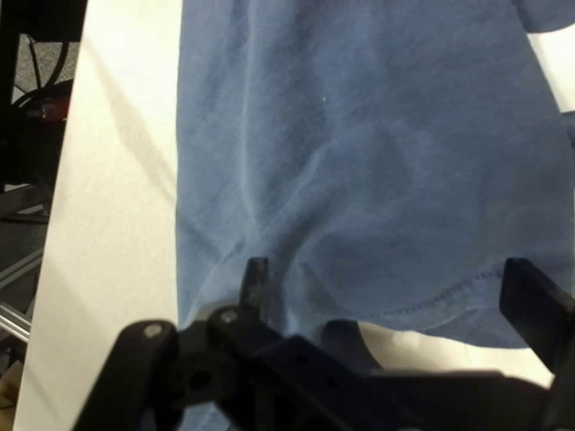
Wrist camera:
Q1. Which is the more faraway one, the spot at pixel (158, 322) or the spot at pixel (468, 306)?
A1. the spot at pixel (468, 306)

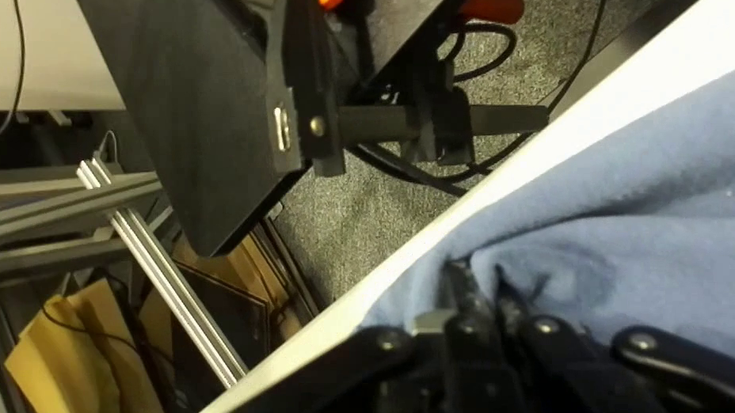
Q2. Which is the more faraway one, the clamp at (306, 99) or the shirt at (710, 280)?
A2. the clamp

